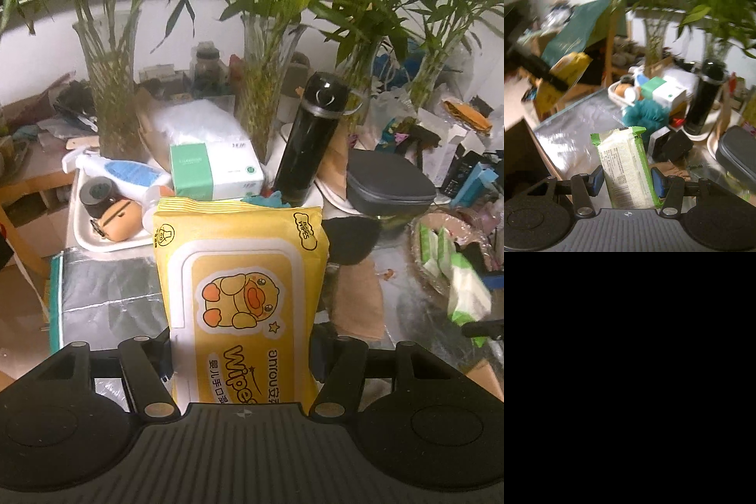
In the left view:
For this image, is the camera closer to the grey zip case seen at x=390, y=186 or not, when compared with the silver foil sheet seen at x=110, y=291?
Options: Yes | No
No

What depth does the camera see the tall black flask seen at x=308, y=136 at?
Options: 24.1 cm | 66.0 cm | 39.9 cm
39.9 cm

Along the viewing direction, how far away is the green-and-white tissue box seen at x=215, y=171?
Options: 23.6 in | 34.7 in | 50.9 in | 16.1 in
16.1 in

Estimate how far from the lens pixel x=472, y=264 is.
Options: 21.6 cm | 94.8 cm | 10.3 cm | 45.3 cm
45.3 cm

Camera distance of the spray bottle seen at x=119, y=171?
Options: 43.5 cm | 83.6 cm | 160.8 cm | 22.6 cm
43.5 cm

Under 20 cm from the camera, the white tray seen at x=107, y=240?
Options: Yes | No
No

